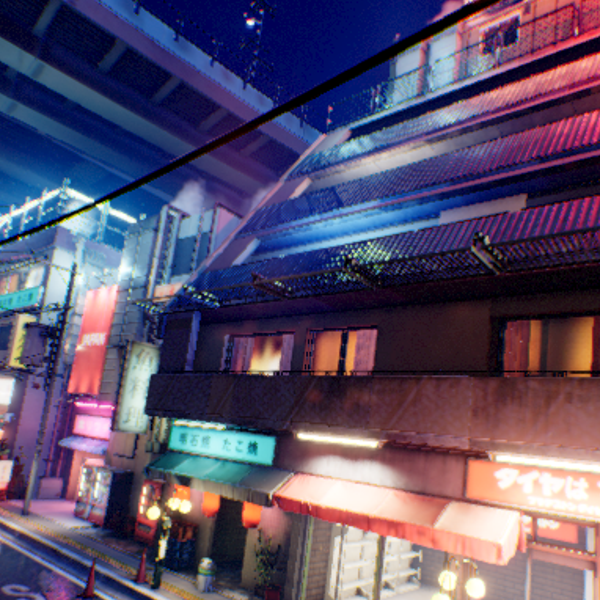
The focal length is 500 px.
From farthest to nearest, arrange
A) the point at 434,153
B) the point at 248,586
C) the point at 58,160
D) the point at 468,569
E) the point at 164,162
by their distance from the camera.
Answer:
the point at 58,160, the point at 164,162, the point at 434,153, the point at 248,586, the point at 468,569

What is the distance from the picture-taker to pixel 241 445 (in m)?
13.0

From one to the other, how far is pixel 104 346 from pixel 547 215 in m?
18.9

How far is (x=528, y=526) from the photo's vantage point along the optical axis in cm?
1346

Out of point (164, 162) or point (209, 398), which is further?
point (164, 162)

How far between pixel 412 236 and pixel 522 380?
14.8 feet

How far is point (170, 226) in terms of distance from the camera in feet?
71.3

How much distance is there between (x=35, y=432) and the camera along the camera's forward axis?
22.7 m

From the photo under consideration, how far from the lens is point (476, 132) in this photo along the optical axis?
15672 millimetres

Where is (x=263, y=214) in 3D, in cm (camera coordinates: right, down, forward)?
(-126, -283, 1799)

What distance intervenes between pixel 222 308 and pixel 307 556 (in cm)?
682

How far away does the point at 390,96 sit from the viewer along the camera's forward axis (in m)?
20.6

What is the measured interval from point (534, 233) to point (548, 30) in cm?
1233

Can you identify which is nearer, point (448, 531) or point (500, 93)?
point (448, 531)

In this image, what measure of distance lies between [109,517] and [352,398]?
12782 mm

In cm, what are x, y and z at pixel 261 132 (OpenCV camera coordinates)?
(-260, -1113, 3644)

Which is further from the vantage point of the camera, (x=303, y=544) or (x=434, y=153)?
(x=434, y=153)

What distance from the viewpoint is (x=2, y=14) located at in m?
29.3

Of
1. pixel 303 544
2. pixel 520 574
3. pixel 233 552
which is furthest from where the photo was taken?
pixel 233 552

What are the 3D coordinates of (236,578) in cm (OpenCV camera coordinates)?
(-178, 782, 1312)

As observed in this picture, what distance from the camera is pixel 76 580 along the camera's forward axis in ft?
39.3

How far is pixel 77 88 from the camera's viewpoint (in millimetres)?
32194

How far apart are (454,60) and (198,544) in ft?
61.8
